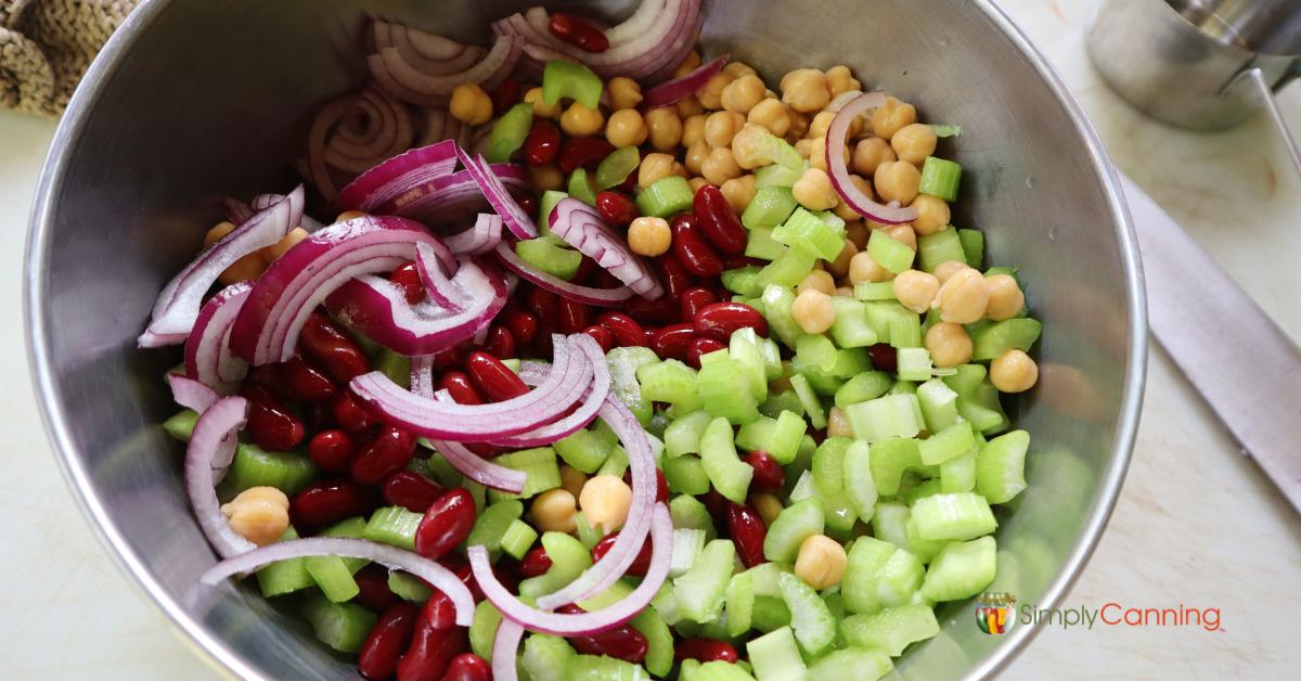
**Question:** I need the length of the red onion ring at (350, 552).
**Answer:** 5.1 cm

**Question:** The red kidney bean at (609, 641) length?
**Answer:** 1.9 cm

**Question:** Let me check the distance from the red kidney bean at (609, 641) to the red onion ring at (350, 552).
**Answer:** 5.4 cm

